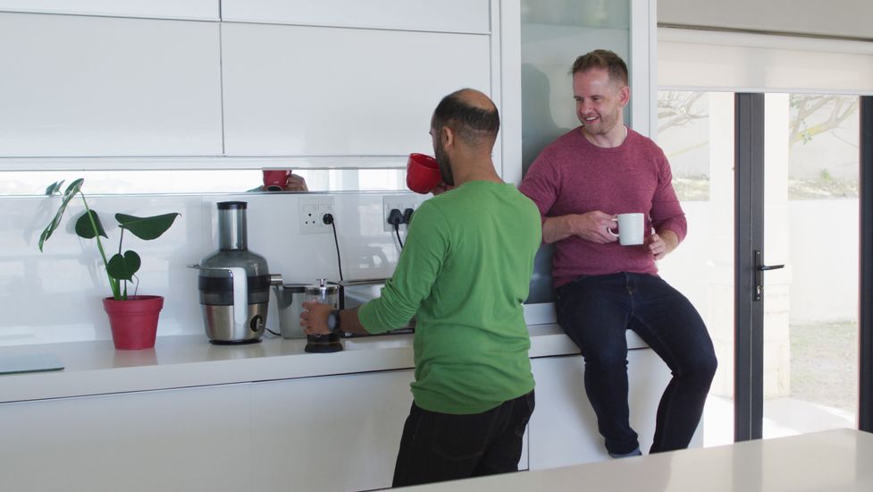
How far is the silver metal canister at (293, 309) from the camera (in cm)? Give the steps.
Endpoints: (276, 306), (340, 306)
Physical size ≈ 19.5 cm
Size in pixels = 340 - 276 = 64 px
Focal length ≈ 880 px
Distance from the camera = focal length * physical size / size in pixels = 880 * 19.5 / 64 = 268.1 cm
